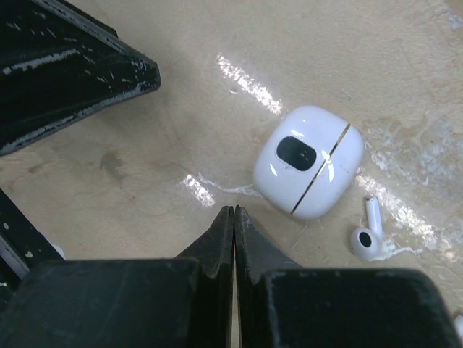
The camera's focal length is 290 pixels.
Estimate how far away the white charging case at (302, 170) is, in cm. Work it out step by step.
Actual size ~ 5.1 cm
Opposite edges: (278, 207), (338, 117)
Size in pixels = sqrt((338 - 278)**2 + (207 - 117)**2) = 108 px
Depth = focal length * actual size / size in pixels = 290 * 5.1 / 108 = 13.7 cm
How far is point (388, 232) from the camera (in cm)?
14.7
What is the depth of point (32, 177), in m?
0.193
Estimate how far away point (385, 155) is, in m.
0.148
